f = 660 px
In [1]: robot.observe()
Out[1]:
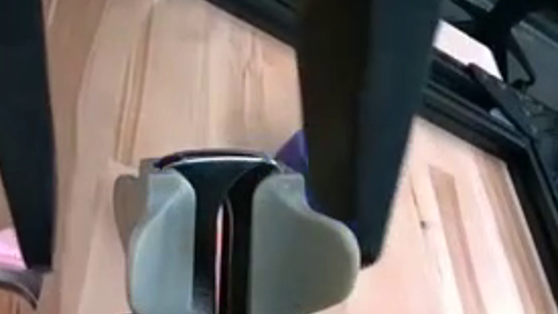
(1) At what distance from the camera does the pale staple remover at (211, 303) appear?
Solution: The depth of the pale staple remover at (211, 303) is 9.8 cm.
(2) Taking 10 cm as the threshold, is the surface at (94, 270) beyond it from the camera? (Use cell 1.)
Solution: Yes
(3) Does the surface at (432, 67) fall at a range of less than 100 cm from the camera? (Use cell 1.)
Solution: Yes
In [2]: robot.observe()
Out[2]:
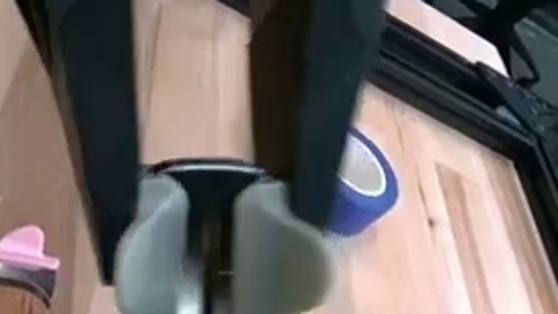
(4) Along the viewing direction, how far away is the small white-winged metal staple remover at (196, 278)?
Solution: From the lens, the small white-winged metal staple remover at (196, 278) is about 10.2 cm away.
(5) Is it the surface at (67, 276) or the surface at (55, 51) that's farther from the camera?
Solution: Ranking the surface at (67, 276) and the surface at (55, 51) by depth, the farther comes out as the surface at (67, 276).
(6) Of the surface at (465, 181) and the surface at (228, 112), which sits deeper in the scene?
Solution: In this photo, of the surface at (465, 181) and the surface at (228, 112), the more distant one is the surface at (465, 181).
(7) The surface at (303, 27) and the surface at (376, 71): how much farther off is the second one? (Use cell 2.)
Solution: Along the optical axis, the surface at (376, 71) is offset behind the surface at (303, 27) by 40.1 cm.
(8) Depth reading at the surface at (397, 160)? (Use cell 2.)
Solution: Relative to the camera, the surface at (397, 160) sits at a depth of 44.8 cm.
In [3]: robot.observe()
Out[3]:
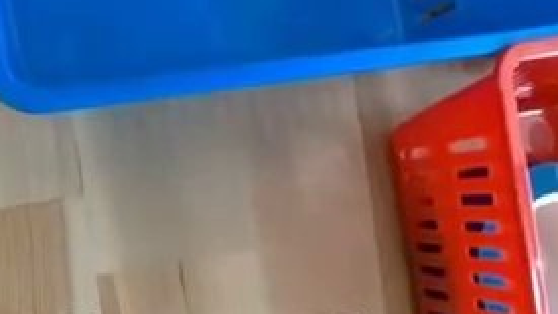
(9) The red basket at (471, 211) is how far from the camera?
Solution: The red basket at (471, 211) lies at roughly 18.1 cm from the camera.
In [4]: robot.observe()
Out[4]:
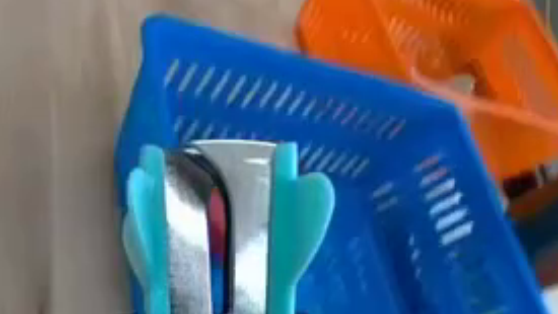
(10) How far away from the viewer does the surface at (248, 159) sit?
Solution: The camera is separated from the surface at (248, 159) by 9.8 cm.
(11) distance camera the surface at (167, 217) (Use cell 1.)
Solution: The surface at (167, 217) appears at a camera distance of 9.2 cm.
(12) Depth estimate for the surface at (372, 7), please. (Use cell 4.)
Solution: From the lens, the surface at (372, 7) is about 31.1 cm away.
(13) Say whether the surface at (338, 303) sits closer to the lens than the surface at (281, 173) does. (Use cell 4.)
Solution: No
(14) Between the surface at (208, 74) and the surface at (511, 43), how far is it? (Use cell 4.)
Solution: Straight-line distance, the surface at (511, 43) to the surface at (208, 74): 25.0 cm.
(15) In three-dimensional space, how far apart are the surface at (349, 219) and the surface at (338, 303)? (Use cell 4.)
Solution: The estimated distance from the surface at (338, 303) to the surface at (349, 219) is 4.7 cm.
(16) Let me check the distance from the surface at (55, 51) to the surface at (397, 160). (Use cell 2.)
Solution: The surface at (397, 160) lies at a distance from the surface at (55, 51) of about 37.5 cm.
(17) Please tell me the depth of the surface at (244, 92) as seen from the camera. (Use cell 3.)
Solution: The range from the camera to the surface at (244, 92) is 19.5 cm.
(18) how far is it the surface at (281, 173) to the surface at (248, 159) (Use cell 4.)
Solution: A straight line from the surface at (281, 173) to the surface at (248, 159) would be 0.5 cm long.
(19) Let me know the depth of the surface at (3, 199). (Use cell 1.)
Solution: Along the camera's viewing axis, the surface at (3, 199) is 24.5 cm out.
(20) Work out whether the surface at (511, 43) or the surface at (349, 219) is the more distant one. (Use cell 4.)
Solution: Given the surface at (511, 43) and the surface at (349, 219), the farther one from the lens is the surface at (511, 43).
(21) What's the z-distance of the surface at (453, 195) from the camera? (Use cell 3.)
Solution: The range from the camera to the surface at (453, 195) is 18.8 cm.
